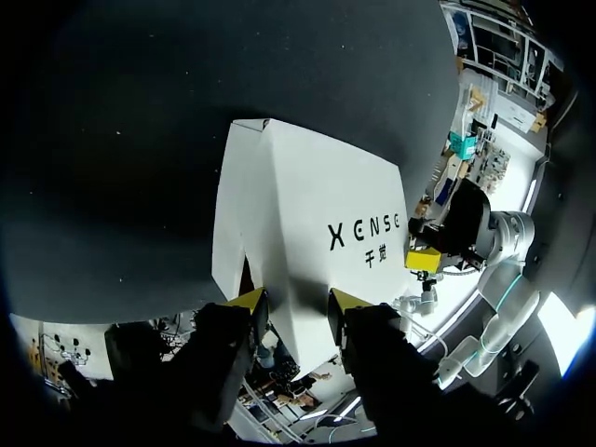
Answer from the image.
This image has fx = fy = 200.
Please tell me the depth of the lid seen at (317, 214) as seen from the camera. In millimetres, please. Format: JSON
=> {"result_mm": 103}
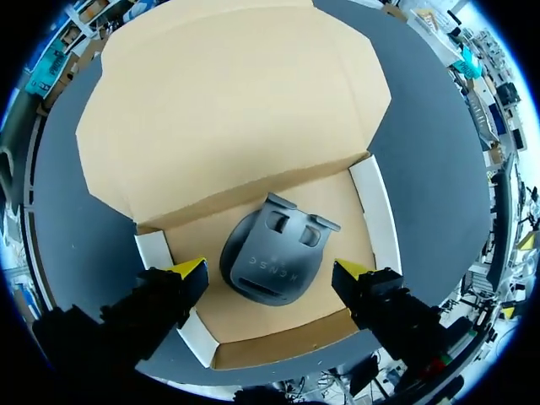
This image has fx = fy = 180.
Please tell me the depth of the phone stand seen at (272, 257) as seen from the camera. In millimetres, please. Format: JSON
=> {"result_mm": 123}
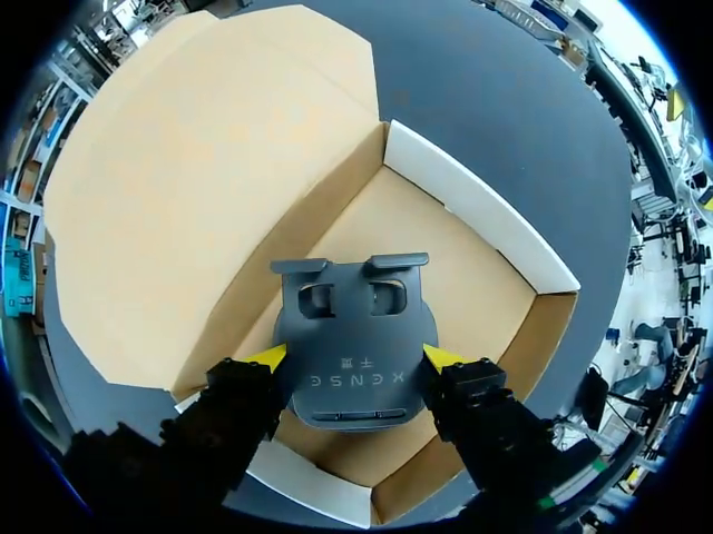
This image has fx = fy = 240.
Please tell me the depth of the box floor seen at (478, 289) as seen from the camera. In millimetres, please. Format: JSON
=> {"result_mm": 126}
